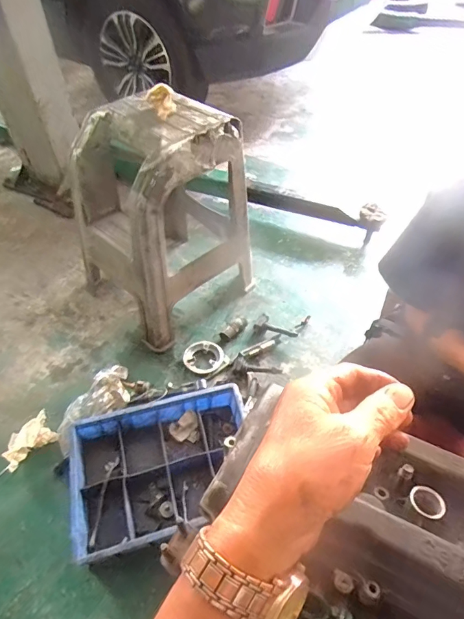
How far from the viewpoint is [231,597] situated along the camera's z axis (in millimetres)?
193

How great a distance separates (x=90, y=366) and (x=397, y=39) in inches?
90.25

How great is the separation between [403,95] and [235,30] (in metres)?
1.00

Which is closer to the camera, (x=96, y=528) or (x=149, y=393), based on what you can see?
(x=96, y=528)

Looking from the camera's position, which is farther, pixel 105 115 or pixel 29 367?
pixel 29 367

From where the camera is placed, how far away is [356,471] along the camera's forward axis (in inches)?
8.24

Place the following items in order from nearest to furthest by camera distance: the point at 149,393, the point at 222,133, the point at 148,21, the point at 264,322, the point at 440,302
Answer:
the point at 440,302
the point at 222,133
the point at 149,393
the point at 264,322
the point at 148,21

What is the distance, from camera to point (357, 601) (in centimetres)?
44.6

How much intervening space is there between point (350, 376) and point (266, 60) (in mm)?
1882

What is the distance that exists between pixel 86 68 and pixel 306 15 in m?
1.39

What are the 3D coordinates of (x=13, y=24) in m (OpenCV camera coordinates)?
(-0.734, -0.959, 1.419)

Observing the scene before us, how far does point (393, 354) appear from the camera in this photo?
85.3cm

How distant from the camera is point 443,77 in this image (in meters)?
2.26

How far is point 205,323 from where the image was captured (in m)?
1.39

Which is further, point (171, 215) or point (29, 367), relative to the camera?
point (171, 215)

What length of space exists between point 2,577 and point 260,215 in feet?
4.63

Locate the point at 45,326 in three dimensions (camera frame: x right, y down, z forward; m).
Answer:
(-0.625, 0.055, 1.408)

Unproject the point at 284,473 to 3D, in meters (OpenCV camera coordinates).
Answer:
(0.025, 0.080, 0.206)

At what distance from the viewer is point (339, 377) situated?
26.3cm

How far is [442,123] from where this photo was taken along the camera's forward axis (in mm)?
2366

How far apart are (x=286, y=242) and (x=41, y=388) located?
100.6 cm

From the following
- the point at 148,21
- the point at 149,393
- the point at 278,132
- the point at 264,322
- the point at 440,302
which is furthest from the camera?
the point at 278,132

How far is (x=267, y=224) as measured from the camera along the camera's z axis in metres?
1.69
